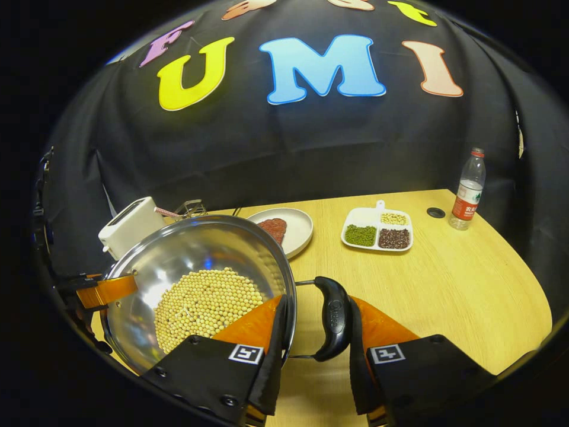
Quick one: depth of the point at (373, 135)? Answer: I'd say 48.6cm.
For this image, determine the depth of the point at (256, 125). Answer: 52.9cm from the camera.
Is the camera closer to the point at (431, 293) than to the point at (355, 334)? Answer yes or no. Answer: No.
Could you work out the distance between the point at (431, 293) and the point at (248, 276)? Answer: About 29.5cm.
